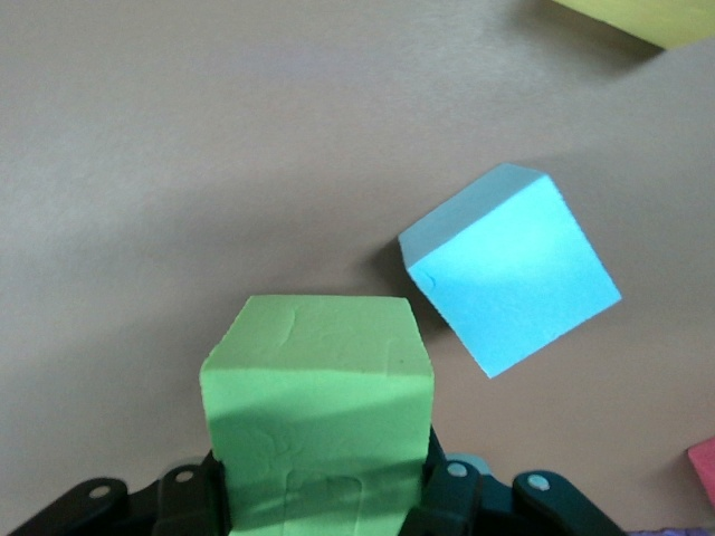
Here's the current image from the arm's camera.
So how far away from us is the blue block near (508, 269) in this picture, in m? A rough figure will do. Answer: It's about 0.16 meters away.
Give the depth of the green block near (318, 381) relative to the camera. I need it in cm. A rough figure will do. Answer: About 11 centimeters.
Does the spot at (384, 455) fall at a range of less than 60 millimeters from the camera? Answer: No.
